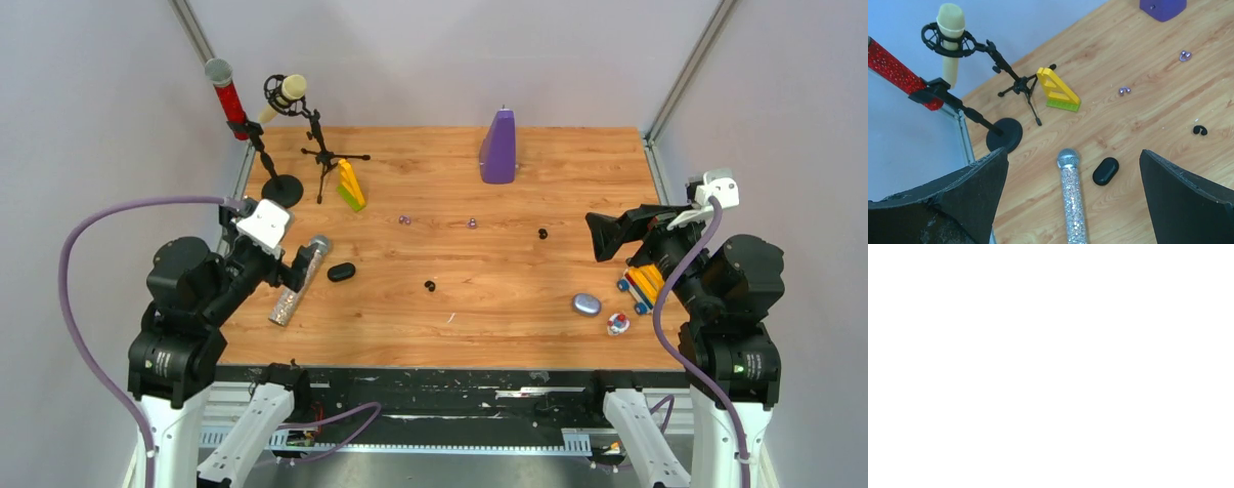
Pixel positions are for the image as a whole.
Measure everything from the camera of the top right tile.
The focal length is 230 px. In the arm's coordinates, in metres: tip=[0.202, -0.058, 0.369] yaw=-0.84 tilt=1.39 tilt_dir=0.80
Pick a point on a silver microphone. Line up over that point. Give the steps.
Silver microphone: pixel (1073, 201)
Spot straight below the gripper: (1138, 218)
Gap right in the image: about -0.119 m
Gap up in the image: about 0.032 m
Image right, in the arm's axes = (cos(yaw), sin(yaw)) = (cos(-0.84), sin(-0.84)) = (0.667, -0.745)
Image up, in the arm's axes = (-sin(yaw), cos(yaw)) = (0.745, 0.667)
Move = gap right * image right + gap up * image up = -0.119 * (0.667, -0.745) + 0.032 * (0.745, 0.667) = (-0.056, 0.110) m
Goal = tip + move = (0.202, -0.058) + (-0.056, 0.110) = (0.146, 0.052) m
Distance to move = sqrt((-0.056)^2 + 0.110^2) = 0.123 m
Lined up before the move (within 0.02 m)? 0.123 >= 0.02, so no
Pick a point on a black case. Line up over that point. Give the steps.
Black case: pixel (1105, 170)
Spot straight below the gripper: (1138, 218)
Gap right in the image: about -0.053 m
Gap up in the image: about 0.093 m
Image right, in the arm's axes = (cos(yaw), sin(yaw)) = (cos(-0.84), sin(-0.84)) = (0.667, -0.745)
Image up, in the arm's axes = (-sin(yaw), cos(yaw)) = (0.745, 0.667)
Move = gap right * image right + gap up * image up = -0.053 * (0.667, -0.745) + 0.093 * (0.745, 0.667) = (0.034, 0.102) m
Goal = tip + move = (0.202, -0.058) + (0.034, 0.102) = (0.236, 0.044) m
Distance to move = sqrt(0.034^2 + 0.102^2) = 0.108 m
Lined up before the move (within 0.02 m)? 0.108 >= 0.02, so no
